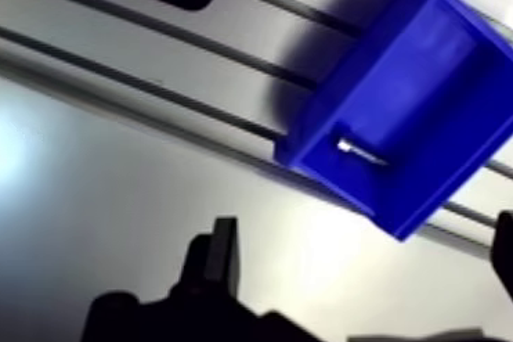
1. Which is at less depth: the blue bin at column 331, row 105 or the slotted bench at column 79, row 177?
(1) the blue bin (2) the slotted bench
(1)
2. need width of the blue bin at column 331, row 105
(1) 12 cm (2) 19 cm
(1)
